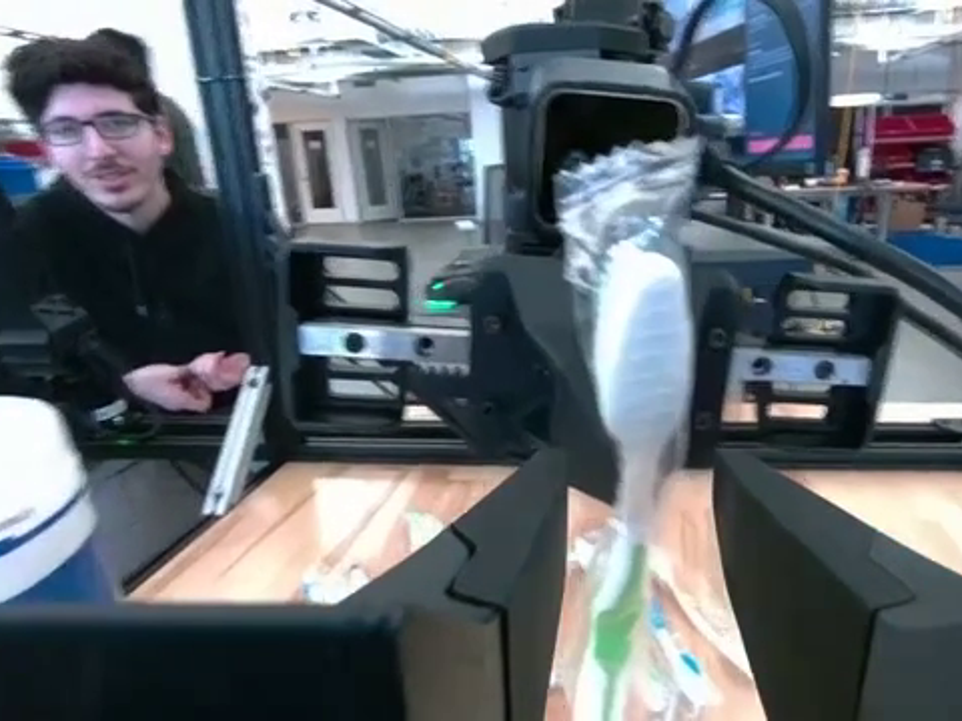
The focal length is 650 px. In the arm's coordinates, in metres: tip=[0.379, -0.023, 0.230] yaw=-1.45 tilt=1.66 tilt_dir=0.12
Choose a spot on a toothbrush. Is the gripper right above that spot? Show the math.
Toothbrush: pixel (644, 337)
Where the gripper would land: (642, 472)
Offset right in the picture ≈ 0.001 m
Offset up in the picture ≈ -0.003 m
Picture right, in the arm's axes = (cos(yaw), sin(yaw)) = (cos(-1.45), sin(-1.45)) = (0.121, -0.993)
Picture up, in the arm's axes = (-sin(yaw), cos(yaw)) = (0.993, 0.121)
Move = offset right · picture right + offset up · picture up = 0.001 · (0.121, -0.993) + (-0.003) · (0.993, 0.121) = (-0.003, -0.001) m
Goal = tip + move = (0.379, -0.023) + (-0.003, -0.001) = (0.376, -0.024) m
Distance to move = √((-0.003)² + (-0.001)²) = 0.003 m
Lined up (within 0.02 m)? 0.003 < 0.02, so yes
